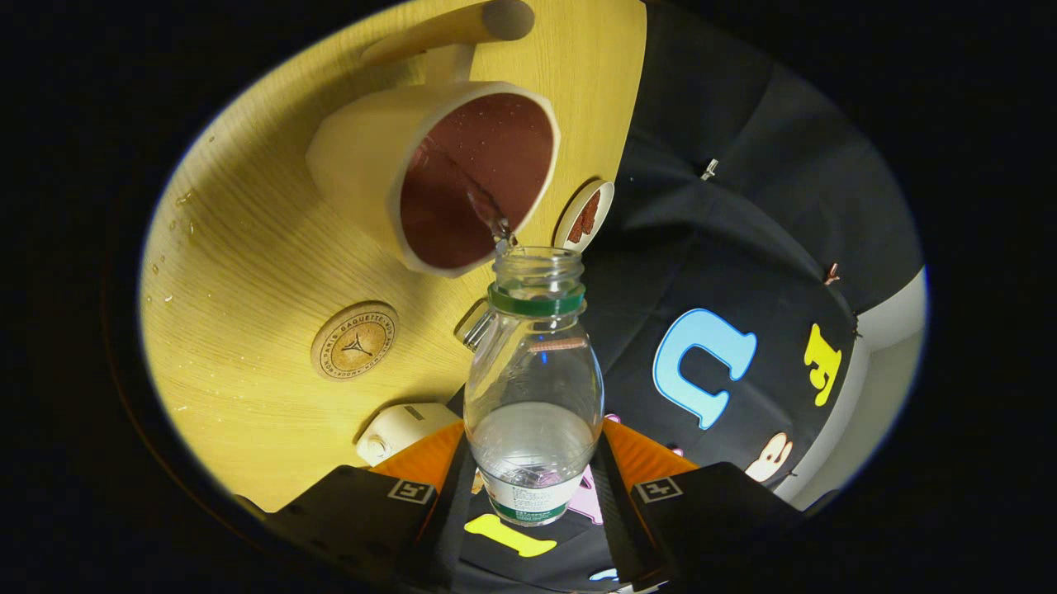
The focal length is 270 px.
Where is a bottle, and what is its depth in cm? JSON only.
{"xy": [533, 386], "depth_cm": 8.7}
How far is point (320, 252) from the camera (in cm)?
12.9
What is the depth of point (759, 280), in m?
0.637
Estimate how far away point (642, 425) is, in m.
0.546
